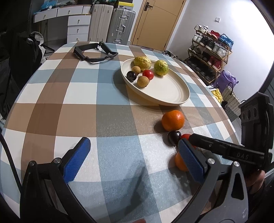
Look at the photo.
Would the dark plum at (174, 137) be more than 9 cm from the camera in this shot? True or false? true
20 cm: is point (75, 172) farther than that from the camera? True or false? false
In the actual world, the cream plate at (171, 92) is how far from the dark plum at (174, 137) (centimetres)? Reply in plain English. approx 16.7 cm
